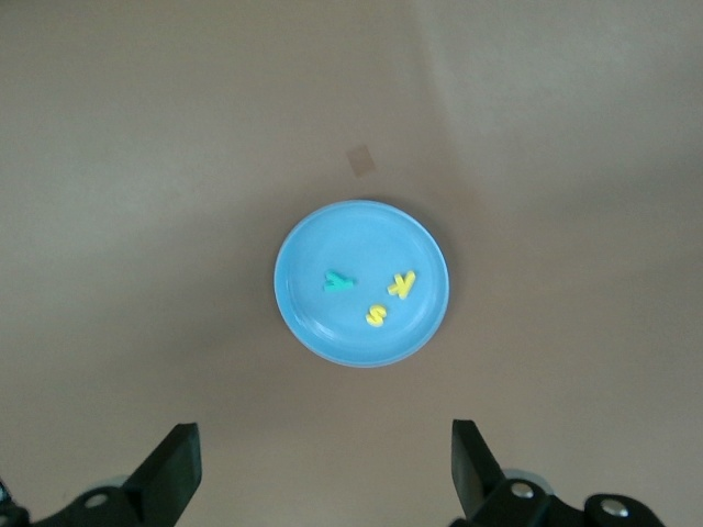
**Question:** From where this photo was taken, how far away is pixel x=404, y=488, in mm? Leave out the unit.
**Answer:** 592

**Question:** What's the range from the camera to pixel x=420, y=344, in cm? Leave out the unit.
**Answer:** 49.8

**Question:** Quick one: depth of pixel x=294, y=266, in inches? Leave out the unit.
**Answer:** 19.4

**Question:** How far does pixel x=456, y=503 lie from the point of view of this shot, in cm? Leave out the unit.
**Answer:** 59.2

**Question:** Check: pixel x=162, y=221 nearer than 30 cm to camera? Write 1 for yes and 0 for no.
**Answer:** 0

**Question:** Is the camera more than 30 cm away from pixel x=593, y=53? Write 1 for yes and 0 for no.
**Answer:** 1

